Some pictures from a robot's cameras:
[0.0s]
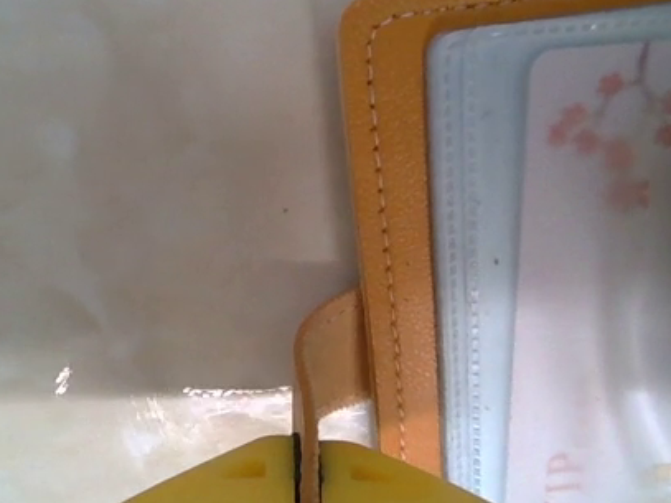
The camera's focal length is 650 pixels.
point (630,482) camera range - 11 centimetres
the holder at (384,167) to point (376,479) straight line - 4 centimetres
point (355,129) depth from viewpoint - 9 centimetres
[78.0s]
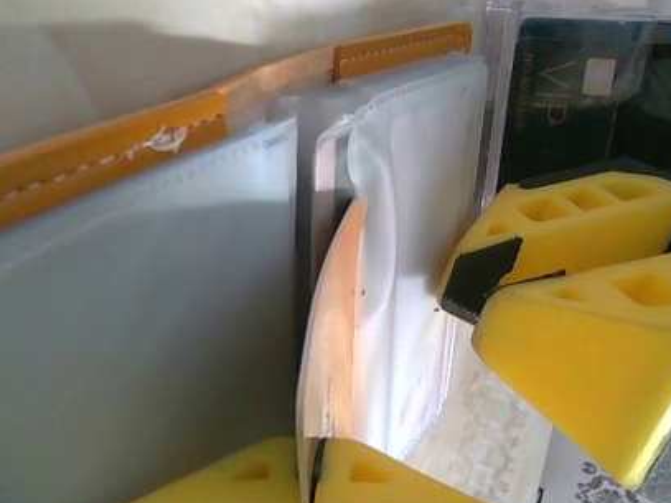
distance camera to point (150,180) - 7 centimetres
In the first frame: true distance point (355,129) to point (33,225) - 5 centimetres
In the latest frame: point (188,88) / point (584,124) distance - 16 centimetres
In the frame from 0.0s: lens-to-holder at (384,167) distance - 9 centimetres
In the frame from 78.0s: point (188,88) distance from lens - 9 centimetres
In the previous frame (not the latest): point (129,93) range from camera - 9 centimetres
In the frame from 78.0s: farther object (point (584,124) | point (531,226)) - point (584,124)
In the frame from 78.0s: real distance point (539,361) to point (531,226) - 3 centimetres
